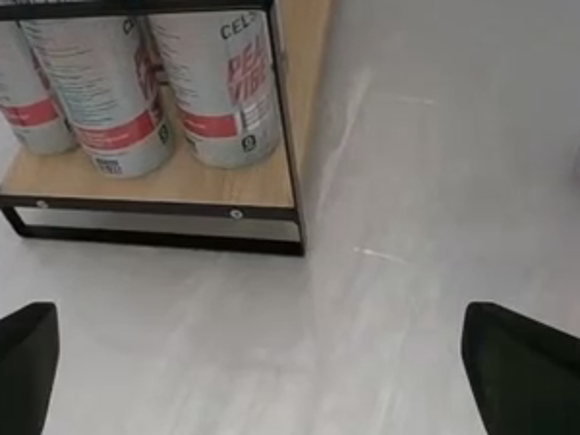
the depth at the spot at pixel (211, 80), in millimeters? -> 316 mm.
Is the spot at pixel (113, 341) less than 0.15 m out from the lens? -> No.
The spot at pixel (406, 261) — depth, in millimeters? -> 377 mm.
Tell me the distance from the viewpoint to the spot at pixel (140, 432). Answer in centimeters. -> 32.7 cm.
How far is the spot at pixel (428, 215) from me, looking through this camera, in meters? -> 0.395 m.
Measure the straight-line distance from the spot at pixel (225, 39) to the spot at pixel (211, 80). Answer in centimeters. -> 2.5 cm.
